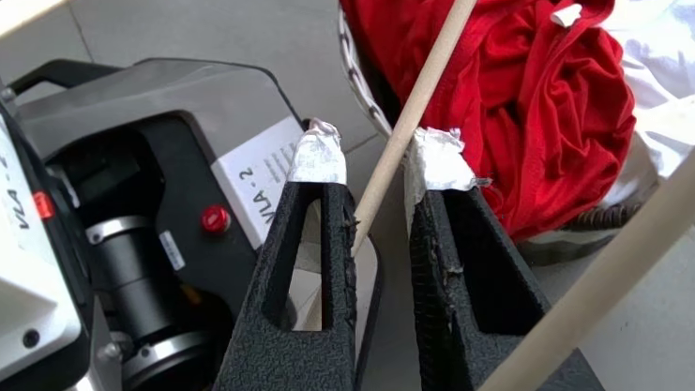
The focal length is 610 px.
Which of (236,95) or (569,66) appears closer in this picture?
(569,66)

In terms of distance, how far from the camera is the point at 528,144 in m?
0.409

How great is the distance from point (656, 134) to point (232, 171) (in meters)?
0.379

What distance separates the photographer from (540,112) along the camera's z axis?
0.423 meters

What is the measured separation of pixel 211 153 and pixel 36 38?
1.962 feet

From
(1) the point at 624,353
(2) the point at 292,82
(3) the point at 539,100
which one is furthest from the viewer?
(2) the point at 292,82

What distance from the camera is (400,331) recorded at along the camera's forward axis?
0.799 metres

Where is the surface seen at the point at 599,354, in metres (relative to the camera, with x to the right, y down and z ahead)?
(0.310, 0.195, 0.769)

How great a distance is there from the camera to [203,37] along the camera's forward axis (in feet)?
3.173

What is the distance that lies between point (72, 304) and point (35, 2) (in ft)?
2.785

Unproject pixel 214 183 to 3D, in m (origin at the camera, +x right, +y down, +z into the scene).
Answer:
(-0.135, -0.013, 0.619)

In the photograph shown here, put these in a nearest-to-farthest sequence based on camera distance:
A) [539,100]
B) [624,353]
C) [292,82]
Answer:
[539,100]
[624,353]
[292,82]

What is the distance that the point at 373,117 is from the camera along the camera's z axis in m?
0.516

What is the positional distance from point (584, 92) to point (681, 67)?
10.5 cm

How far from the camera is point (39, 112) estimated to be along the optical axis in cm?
67.7

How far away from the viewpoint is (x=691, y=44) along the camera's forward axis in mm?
474

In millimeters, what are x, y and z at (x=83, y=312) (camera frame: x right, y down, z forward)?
(-174, 77, 400)

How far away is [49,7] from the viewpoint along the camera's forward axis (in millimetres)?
1029

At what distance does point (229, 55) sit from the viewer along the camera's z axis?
0.954 m

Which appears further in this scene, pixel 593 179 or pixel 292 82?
pixel 292 82

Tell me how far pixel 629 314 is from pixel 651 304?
0.097ft

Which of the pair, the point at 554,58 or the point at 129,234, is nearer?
the point at 554,58

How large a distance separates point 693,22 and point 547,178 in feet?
0.642
